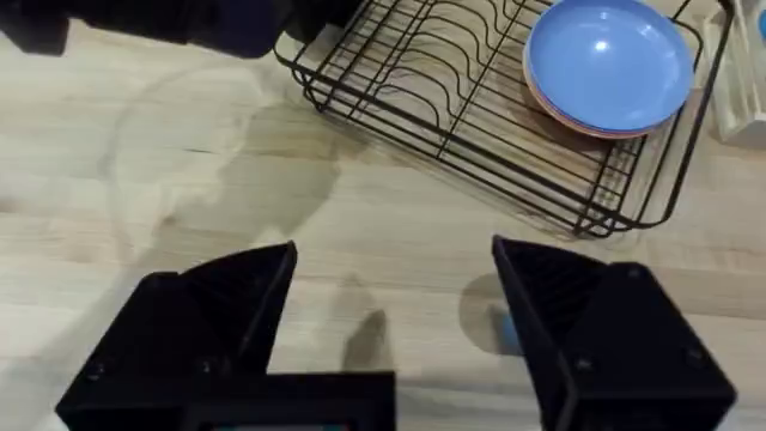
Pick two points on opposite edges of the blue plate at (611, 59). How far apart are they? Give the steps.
Real size: about 17.1 cm
Opposite edges: (529, 65), (692, 65)
Size in pixels = 692 - 529 = 163 px
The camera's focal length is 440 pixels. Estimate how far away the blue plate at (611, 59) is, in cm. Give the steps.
Distance = focal length * real size / size in pixels = 440 * 17.1 / 163 = 46.2 cm
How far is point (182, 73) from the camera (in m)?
0.53
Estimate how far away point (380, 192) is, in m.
0.47
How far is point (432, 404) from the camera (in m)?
0.40
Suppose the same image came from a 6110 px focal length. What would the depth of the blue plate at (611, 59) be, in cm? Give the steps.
Distance = focal length * real size / size in pixels = 6110 * 17.1 / 163 = 641.0 cm
